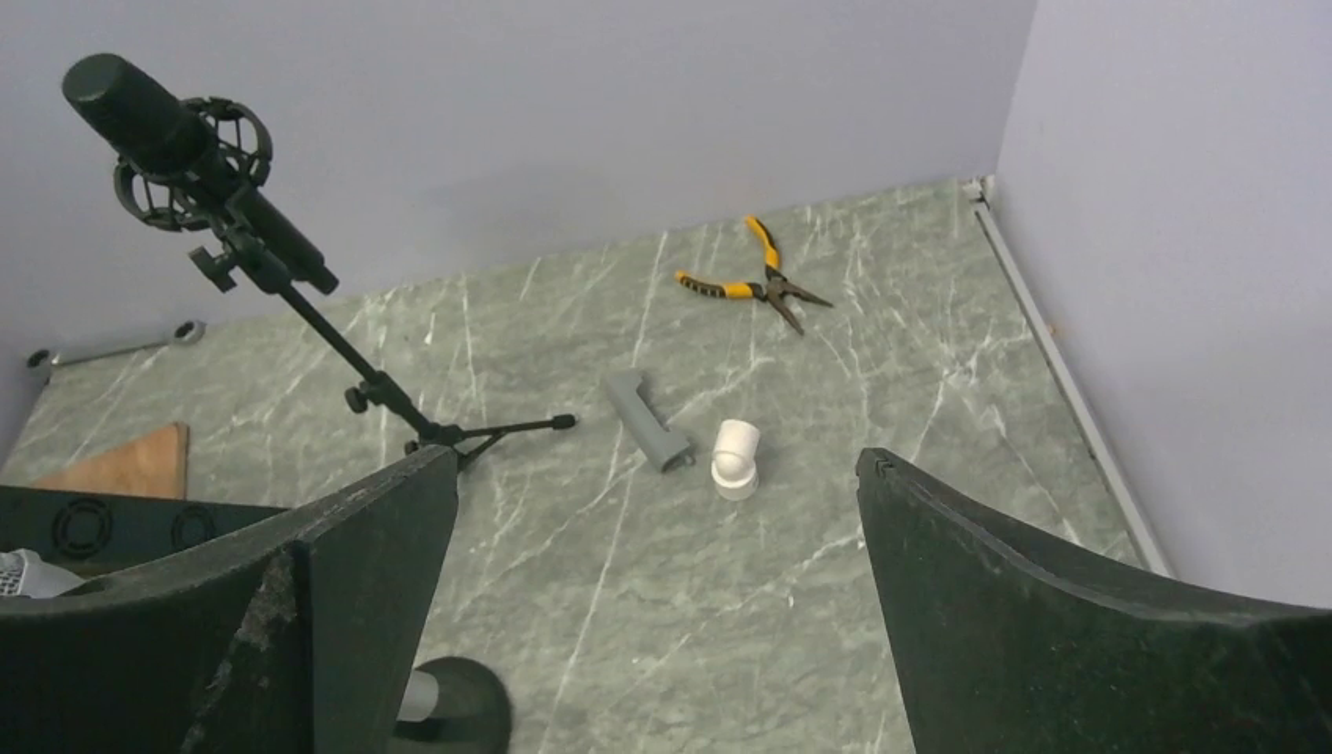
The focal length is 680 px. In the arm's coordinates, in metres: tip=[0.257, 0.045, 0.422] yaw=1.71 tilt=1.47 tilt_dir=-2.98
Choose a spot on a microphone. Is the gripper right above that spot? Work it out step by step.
Microphone: at (154, 132)
Going straight down, the gripper lands at: (786, 719)
Gap right in the image ≈ -0.308 m
Gap up in the image ≈ 0.259 m
Image right, in the arm's axes = (cos(yaw), sin(yaw)) = (cos(1.71), sin(1.71)) = (-0.139, 0.990)
Image up, in the arm's axes = (-sin(yaw), cos(yaw)) = (-0.990, -0.139)
Move = gap right · image right + gap up · image up = -0.308 · (-0.139, 0.990) + 0.259 · (-0.990, -0.139) = (-0.214, -0.341) m
Goal = tip + move = (0.257, 0.045) + (-0.214, -0.341) = (0.043, -0.296) m
Length of the move = √((-0.214)² + (-0.341)²) = 0.403 m
Lined up (within 0.02 m)? 0.403 ≥ 0.02, so no
